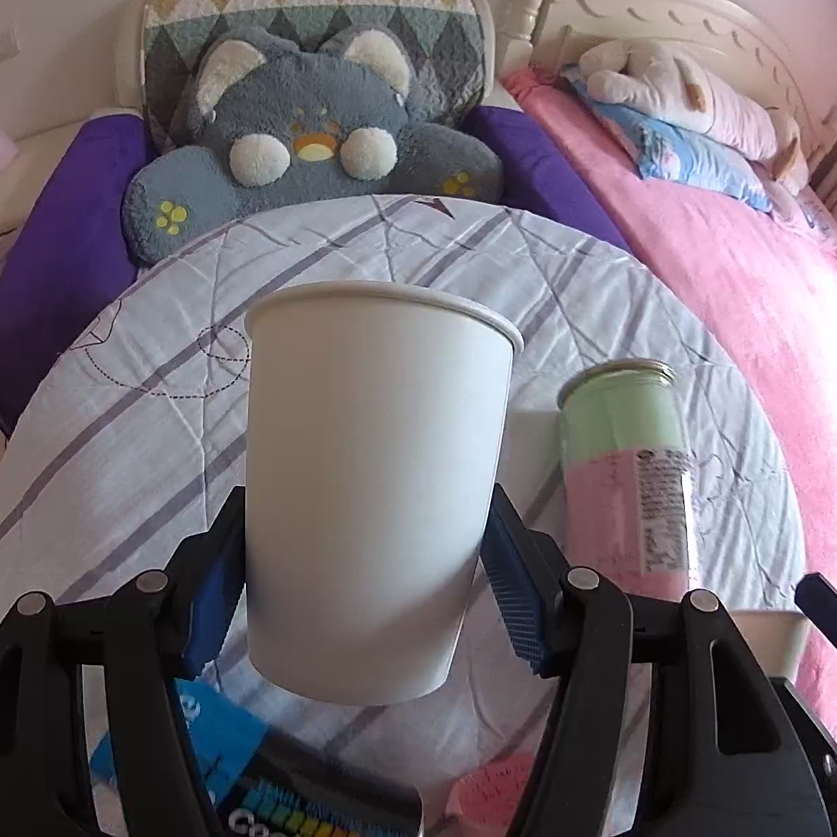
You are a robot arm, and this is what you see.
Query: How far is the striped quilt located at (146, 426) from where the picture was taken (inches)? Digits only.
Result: 8
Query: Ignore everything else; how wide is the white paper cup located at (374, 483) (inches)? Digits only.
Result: 2
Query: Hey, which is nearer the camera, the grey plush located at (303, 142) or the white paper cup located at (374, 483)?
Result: white paper cup
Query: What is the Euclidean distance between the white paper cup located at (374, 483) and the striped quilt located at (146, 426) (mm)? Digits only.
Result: 165
